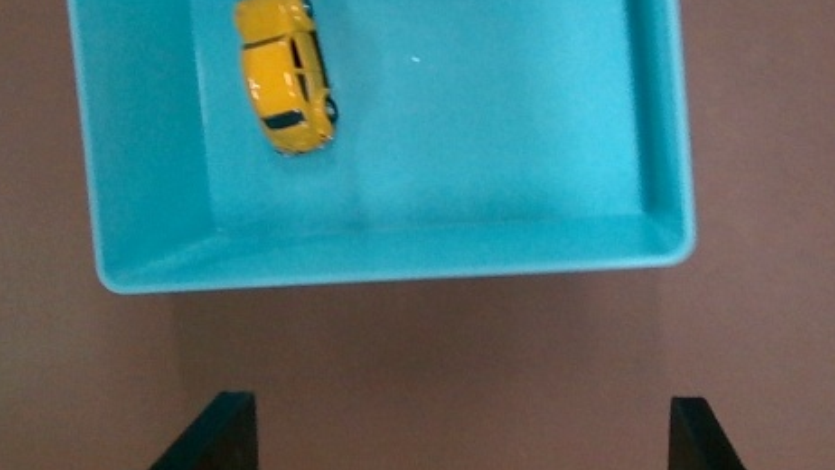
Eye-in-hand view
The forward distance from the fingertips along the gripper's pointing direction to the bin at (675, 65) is 188 mm.
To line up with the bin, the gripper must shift right.
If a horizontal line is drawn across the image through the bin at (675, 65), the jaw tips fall below it.
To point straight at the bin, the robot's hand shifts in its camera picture up.
